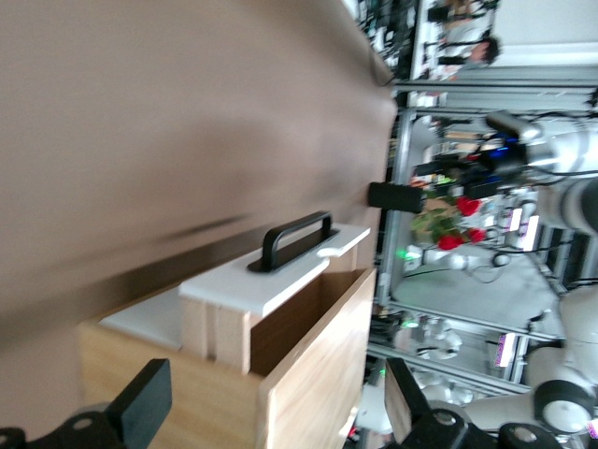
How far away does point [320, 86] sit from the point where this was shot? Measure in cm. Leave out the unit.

81.4

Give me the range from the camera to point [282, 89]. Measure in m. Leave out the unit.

0.653

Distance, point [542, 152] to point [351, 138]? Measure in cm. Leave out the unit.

55.6

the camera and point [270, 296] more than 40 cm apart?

No.

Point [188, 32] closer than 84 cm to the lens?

Yes.

